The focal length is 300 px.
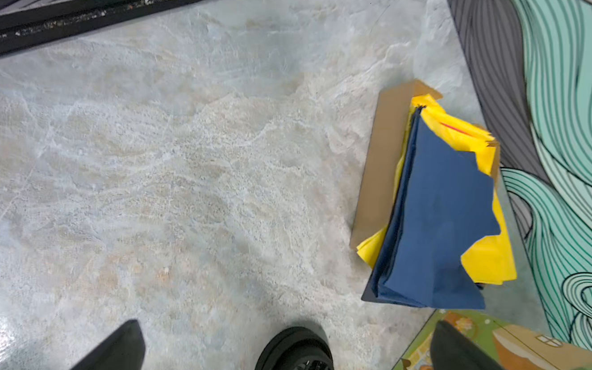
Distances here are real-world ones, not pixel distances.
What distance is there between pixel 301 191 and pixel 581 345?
76.5 centimetres

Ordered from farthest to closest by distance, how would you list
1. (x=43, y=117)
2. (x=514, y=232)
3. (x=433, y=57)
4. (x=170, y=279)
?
(x=514, y=232) > (x=433, y=57) > (x=170, y=279) > (x=43, y=117)

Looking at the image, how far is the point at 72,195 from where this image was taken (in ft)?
0.76

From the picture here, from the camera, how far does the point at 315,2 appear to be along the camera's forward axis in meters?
0.36

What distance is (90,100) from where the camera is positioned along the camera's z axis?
9.34 inches

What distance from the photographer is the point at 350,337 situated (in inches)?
15.00

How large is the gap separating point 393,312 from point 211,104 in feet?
1.12

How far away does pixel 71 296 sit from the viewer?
0.23 metres

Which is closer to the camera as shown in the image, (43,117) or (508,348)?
(43,117)

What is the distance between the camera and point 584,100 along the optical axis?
0.48m

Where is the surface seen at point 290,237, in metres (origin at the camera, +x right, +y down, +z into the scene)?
(-0.007, 0.054, 0.337)

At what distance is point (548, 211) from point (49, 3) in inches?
32.11

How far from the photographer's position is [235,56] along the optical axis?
11.95 inches

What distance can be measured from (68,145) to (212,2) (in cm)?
18.2

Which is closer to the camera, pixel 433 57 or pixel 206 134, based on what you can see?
pixel 206 134

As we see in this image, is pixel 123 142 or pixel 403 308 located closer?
pixel 123 142

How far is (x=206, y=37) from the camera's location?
0.944 feet

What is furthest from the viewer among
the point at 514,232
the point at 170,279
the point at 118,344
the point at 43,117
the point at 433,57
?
the point at 514,232

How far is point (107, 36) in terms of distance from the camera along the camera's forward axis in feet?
0.79

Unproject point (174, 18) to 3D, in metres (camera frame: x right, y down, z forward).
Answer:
(-0.115, -0.146, 0.270)

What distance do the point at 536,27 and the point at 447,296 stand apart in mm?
421

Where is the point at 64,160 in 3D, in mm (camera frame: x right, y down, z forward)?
(-182, -19, 229)

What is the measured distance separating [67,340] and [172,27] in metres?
0.26
